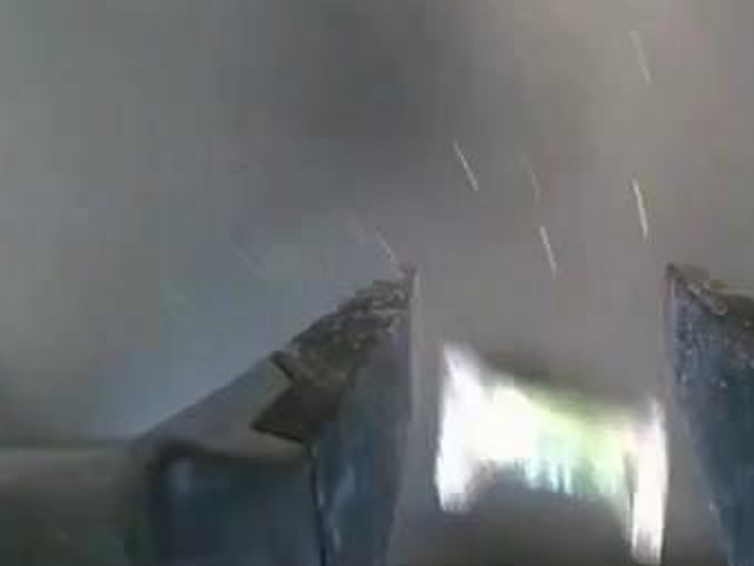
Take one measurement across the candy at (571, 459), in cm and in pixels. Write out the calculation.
Real size ~ 7.8 cm
Opposite edges: (438, 423), (665, 485)
Size in pixels = sqrt((665 - 438)**2 + (485 - 423)**2) = 235 px
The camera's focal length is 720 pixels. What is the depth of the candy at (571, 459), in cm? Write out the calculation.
Depth = focal length * real size / size in pixels = 720 * 7.8 / 235 = 23.9 cm
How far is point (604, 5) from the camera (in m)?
0.206
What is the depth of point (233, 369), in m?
0.218
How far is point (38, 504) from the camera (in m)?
0.035
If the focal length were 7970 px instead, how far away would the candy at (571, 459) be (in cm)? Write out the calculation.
Depth = focal length * real size / size in pixels = 7970 * 7.8 / 235 = 264.5 cm
